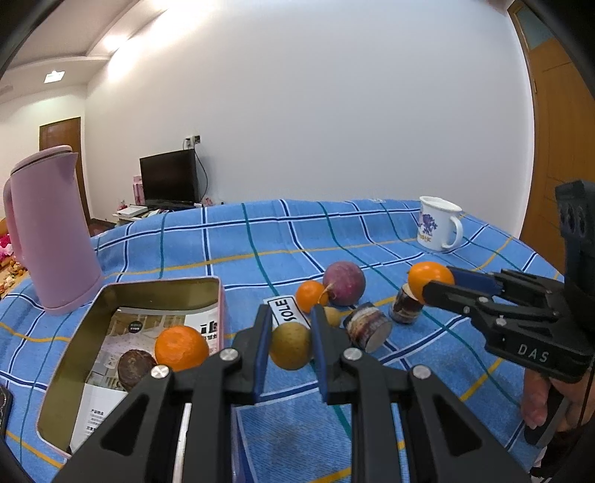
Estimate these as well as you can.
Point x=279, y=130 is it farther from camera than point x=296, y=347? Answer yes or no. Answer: Yes
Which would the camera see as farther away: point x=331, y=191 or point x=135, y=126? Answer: Point x=135, y=126
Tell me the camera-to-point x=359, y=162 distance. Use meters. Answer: ~1.26 m
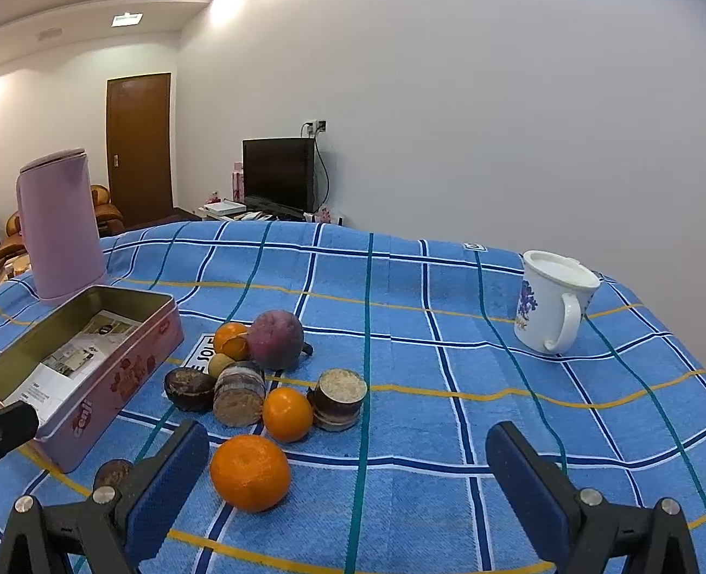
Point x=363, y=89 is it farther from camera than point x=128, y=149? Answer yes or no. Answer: No
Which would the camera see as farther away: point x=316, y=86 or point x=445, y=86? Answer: Point x=316, y=86
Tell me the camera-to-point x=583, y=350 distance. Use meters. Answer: ~0.33 m
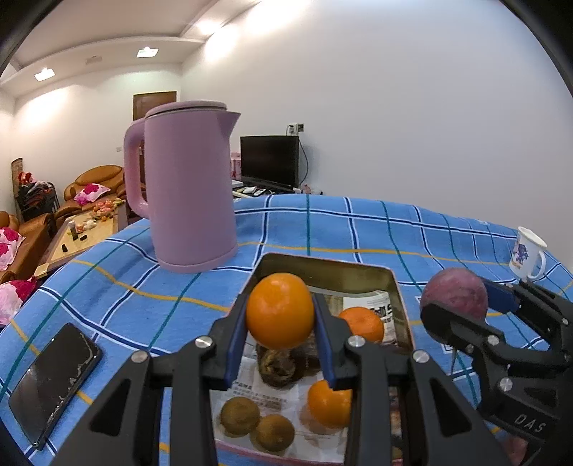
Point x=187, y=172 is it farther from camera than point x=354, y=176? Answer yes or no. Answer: No
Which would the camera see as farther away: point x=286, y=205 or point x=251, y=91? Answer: Point x=251, y=91
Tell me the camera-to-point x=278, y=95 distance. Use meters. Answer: ~1.72 m
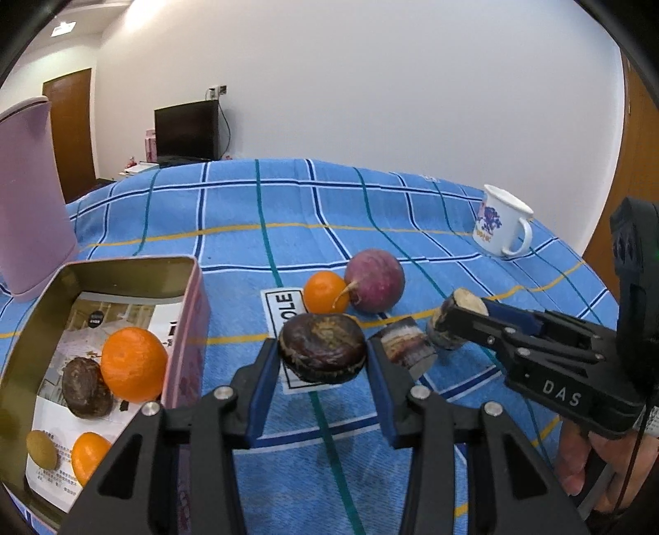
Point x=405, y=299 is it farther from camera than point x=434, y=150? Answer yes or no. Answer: No
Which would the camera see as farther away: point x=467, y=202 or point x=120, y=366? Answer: Point x=467, y=202
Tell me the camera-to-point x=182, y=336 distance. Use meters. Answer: ~0.12 m
